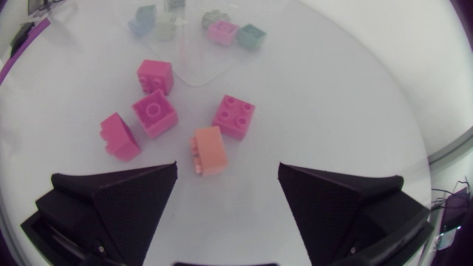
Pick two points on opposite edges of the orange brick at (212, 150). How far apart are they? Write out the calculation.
Real size ≈ 2.6 cm
Opposite edges: (192, 154), (225, 148)
Size in the image = √((225 - 192)² + (154 - 148)²) = 34 px
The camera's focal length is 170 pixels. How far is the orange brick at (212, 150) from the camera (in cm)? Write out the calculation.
Depth = focal length × real size / size in the image = 170 × 2.6 / 34 = 13.0 cm
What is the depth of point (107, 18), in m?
0.227
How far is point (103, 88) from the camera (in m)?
0.159
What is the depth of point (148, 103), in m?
0.140
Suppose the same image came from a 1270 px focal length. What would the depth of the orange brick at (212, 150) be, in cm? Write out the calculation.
Depth = focal length × real size / size in the image = 1270 × 2.6 / 34 = 97.1 cm
